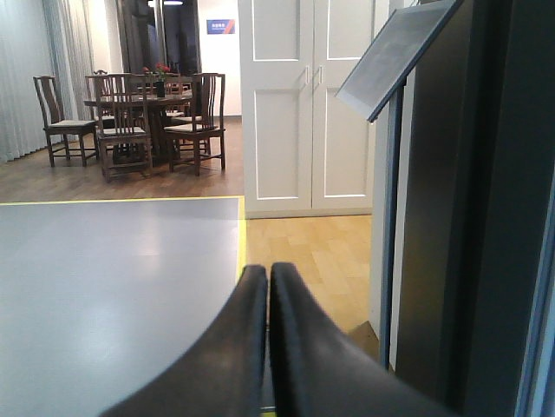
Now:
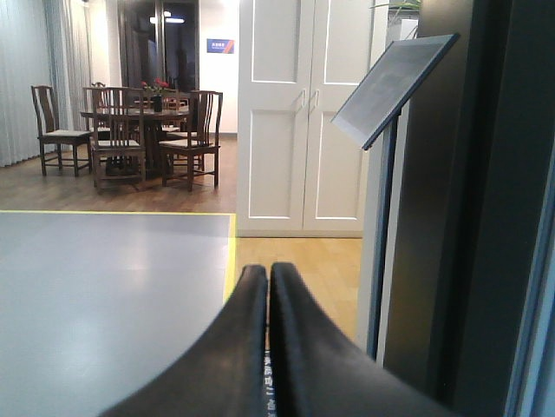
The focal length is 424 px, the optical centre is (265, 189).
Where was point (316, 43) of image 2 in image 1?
[318, 17]
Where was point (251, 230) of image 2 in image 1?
[261, 211]
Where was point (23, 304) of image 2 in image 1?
[40, 293]
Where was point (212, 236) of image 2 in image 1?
[221, 219]
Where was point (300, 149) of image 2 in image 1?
[306, 128]
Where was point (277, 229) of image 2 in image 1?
[287, 209]
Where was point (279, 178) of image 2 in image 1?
[286, 158]
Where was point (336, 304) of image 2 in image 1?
[348, 281]
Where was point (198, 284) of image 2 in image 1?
[210, 267]
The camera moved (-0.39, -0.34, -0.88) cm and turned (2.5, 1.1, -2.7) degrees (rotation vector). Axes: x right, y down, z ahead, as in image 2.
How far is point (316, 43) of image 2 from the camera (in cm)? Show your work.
Same point in image 1: (318, 17)
Lens distortion: small
With the camera's turn undone = (318, 17) rotated by (-2.5, -1.1, 2.7) degrees = (316, 41)
Parallax in y = 41 - 43 = -2 px, too small to triangulate
Depth ≈ 272.8 cm
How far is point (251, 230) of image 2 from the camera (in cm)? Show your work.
Same point in image 1: (261, 211)
Lens distortion: small
With the camera's turn undone = (261, 211) rotated by (-2.5, -1.1, 2.7) degrees = (251, 229)
Parallax in y = 229 - 230 = -1 px, too small to triangulate
Depth ≈ 298.8 cm
